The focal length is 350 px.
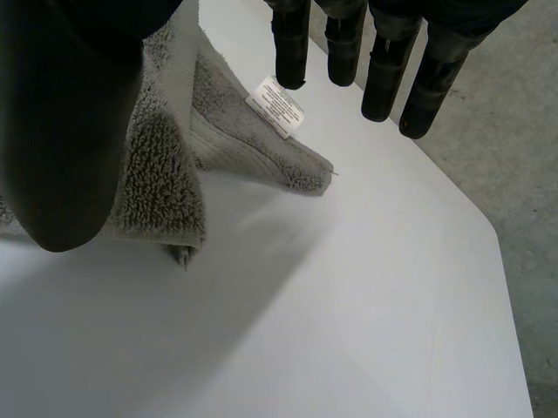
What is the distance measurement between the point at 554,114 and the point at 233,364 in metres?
0.653

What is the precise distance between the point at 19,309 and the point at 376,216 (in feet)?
0.919

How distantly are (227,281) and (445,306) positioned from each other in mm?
236

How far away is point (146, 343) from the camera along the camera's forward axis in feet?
0.450

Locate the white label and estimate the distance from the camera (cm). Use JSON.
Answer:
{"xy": [277, 106], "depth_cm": 28.6}

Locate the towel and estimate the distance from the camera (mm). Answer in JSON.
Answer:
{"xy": [219, 122], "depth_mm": 252}

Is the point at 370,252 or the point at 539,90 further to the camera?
the point at 539,90

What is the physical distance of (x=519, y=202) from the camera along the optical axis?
621 millimetres

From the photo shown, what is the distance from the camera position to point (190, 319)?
155 millimetres

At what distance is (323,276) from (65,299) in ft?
0.494

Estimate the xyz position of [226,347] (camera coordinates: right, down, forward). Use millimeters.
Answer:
(-23, 65, 158)

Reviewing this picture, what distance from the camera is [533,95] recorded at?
554 mm

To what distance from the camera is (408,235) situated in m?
0.351

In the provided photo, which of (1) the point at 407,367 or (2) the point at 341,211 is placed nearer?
(1) the point at 407,367

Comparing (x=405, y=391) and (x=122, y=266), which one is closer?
(x=122, y=266)

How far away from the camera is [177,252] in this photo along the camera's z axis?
0.169 metres

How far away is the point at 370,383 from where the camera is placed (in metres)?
0.199

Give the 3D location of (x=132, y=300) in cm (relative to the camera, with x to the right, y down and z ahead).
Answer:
(-6.0, 4.0, 14.4)

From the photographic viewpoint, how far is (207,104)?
251 millimetres
